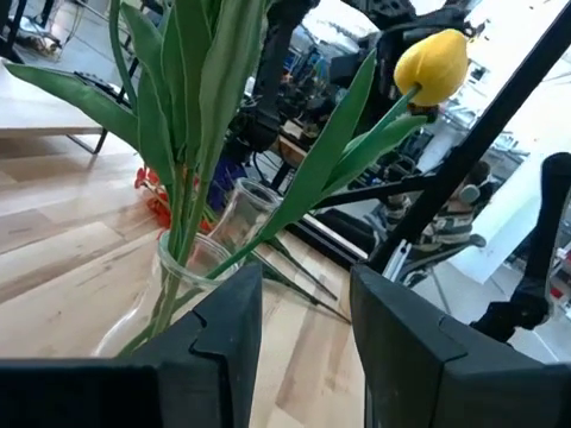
**What lateral and vertical jog brings the TCP onto the line toward the yellow tulip, in centimetres?**
right by 6.9; up by 6.2

**how far do the fingers have to go forward to get to the yellow tulip
(Unit: centimetres)**
11.2

